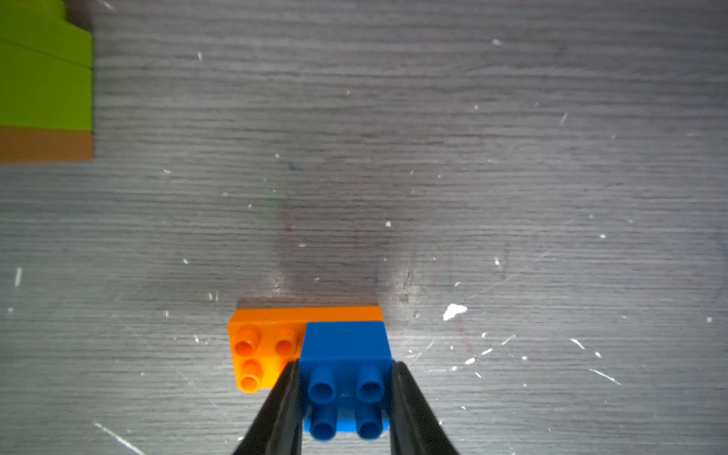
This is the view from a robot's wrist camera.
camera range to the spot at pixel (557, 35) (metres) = 0.084
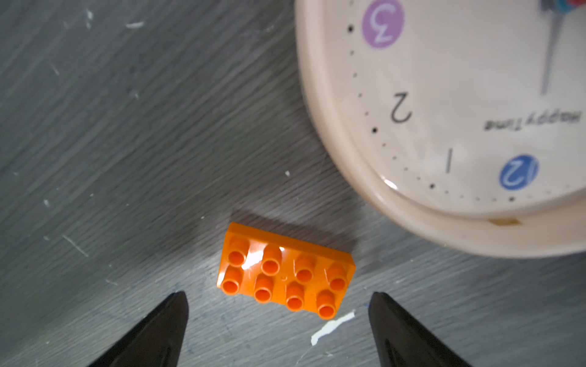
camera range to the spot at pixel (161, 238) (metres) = 0.107
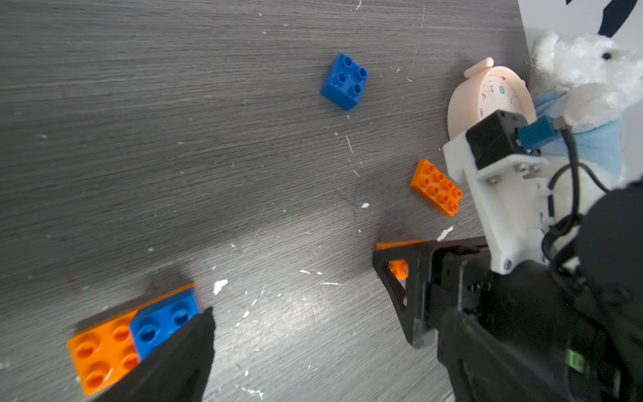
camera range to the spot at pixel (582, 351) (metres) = 0.107
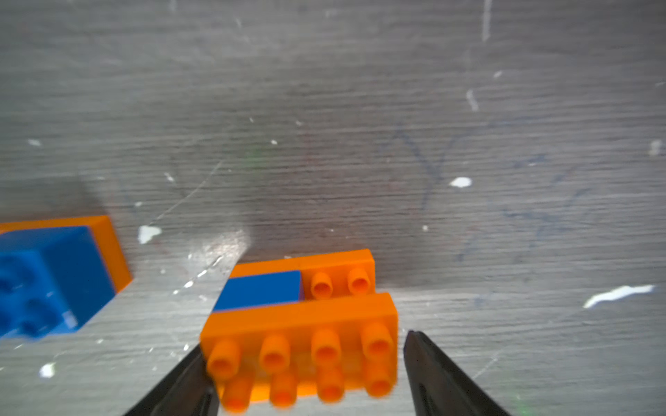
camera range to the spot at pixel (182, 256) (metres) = 0.105
